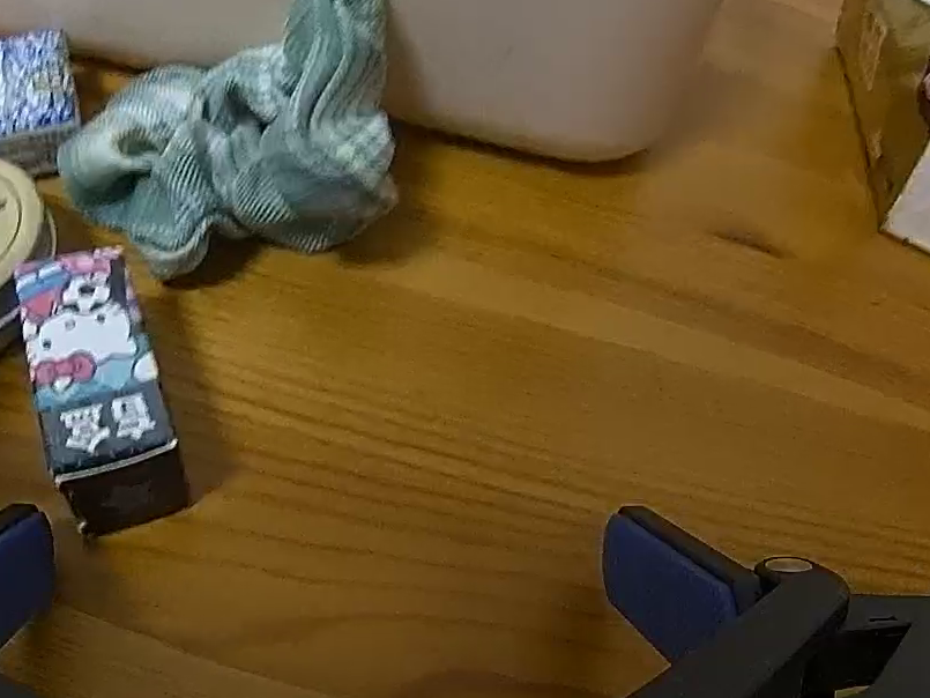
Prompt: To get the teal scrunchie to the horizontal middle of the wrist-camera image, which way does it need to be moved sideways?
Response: right

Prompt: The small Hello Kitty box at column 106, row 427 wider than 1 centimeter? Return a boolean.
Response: True

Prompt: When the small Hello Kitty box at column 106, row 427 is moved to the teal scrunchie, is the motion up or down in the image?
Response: up

